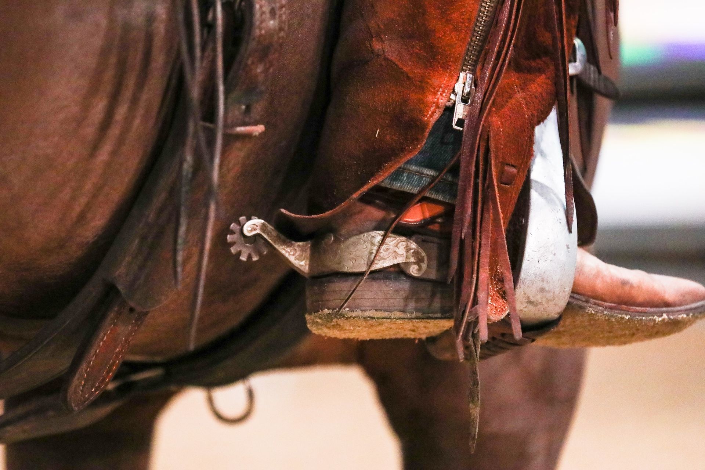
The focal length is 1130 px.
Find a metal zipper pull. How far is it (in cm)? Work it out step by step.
Pixel: (462, 98)
Opposite edges: (457, 129), (467, 72)
Apparent span = √((467 - 457)² + (129 - 72)²) = 58 px
Physical span ≈ 3.3 cm
Depth = focal length · physical span / apparent span = 1130 · 3.3 / 58 = 64.3 cm
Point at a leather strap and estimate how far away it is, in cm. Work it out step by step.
Pixel: (101, 355)
Opposite edges: (69, 409), (131, 307)
Apparent span = √((131 - 69)² + (409 - 307)²) = 119 px
Physical span ≈ 6.8 cm
Depth = focal length · physical span / apparent span = 1130 · 6.8 / 119 = 64.6 cm
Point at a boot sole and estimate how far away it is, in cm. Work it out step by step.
Pixel: (378, 306)
Opposite edges: (307, 305), (451, 308)
Apparent span = √((451 - 307)² + (308 - 305)²) = 144 px
Physical span ≈ 8.2 cm
Depth = focal length · physical span / apparent span = 1130 · 8.2 / 144 = 64.3 cm
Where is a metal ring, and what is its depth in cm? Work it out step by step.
Pixel: (237, 418)
Opposite edges: (211, 410), (254, 400)
Apparent span = √((254 - 211)² + (410 - 400)²) = 44 px
Physical span ≈ 3.7 cm
Depth = focal length · physical span / apparent span = 1130 · 3.7 / 44 = 95.0 cm
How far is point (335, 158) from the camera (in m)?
0.651
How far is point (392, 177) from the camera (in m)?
0.647
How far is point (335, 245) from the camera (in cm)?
64.5
